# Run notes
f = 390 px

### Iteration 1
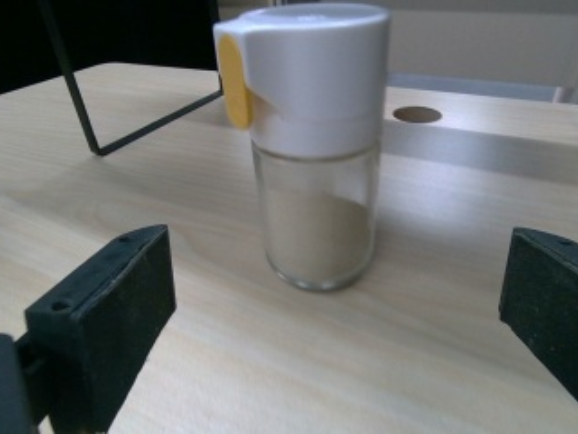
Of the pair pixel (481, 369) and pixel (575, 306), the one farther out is pixel (481, 369).
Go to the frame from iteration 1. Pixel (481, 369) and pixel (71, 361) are 21.4 cm apart.

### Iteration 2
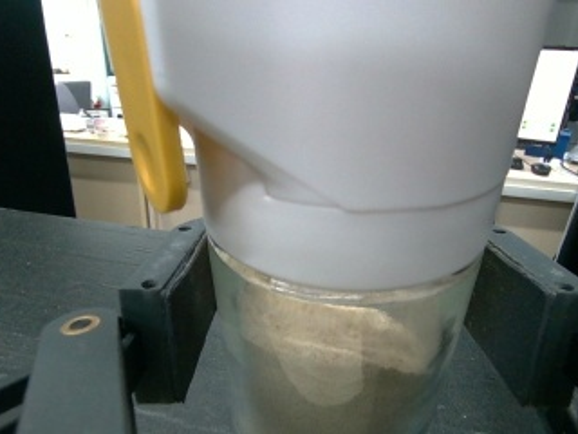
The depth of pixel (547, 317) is 7.0 cm.

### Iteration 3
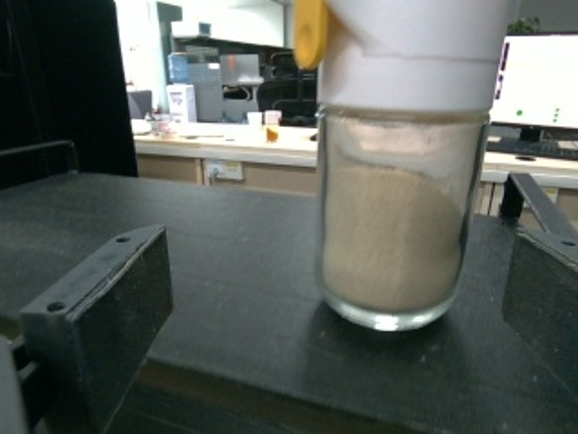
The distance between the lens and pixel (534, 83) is 139.4 cm.
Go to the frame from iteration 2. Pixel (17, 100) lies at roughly 119.5 cm from the camera.
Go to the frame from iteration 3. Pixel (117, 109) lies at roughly 135.3 cm from the camera.
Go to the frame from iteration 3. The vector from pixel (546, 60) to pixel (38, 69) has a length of 173.5 cm.
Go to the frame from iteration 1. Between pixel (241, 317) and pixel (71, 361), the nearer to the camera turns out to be pixel (71, 361).
